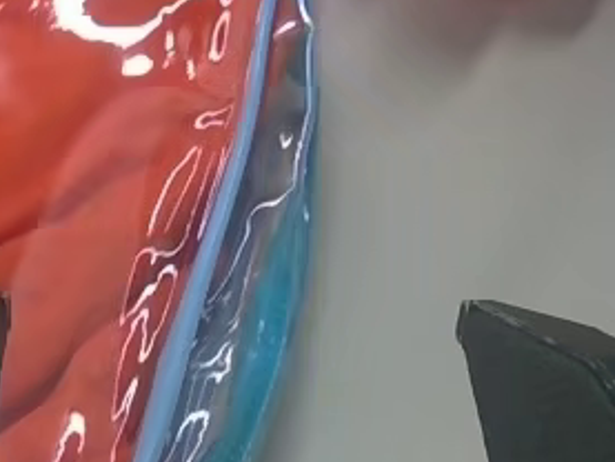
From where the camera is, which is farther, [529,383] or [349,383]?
[349,383]

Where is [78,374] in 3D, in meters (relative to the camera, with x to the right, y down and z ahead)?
(-0.043, 0.027, 0.159)

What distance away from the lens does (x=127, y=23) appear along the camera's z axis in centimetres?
20.2

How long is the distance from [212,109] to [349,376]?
0.206 ft

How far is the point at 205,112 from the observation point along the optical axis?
0.613 feet

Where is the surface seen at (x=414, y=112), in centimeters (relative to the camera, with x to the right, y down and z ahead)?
(2.5, -2.9, 21.9)

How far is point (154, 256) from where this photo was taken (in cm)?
17.3

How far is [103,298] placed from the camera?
0.543ft

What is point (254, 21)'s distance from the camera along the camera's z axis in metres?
0.203

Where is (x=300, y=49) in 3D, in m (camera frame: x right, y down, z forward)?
(-0.002, -0.043, 0.213)

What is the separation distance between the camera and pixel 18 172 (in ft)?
0.593

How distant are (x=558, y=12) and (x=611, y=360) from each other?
176 millimetres

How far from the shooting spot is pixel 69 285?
0.536 ft

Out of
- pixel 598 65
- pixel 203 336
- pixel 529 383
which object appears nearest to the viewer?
pixel 529 383

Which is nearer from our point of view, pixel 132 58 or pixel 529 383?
pixel 529 383

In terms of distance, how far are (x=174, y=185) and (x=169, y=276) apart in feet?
0.062

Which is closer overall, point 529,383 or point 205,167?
point 529,383

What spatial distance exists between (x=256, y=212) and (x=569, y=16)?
0.106m

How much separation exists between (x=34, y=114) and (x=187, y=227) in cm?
4.6

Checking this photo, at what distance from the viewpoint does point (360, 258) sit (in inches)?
7.63

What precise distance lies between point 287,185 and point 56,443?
2.88 inches

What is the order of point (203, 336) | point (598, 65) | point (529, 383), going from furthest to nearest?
point (598, 65), point (203, 336), point (529, 383)

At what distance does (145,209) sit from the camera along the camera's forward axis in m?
0.173
